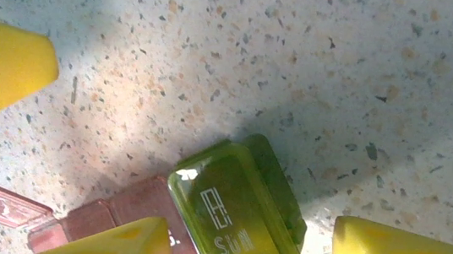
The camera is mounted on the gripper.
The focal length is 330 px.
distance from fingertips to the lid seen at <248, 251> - 5 millimeters
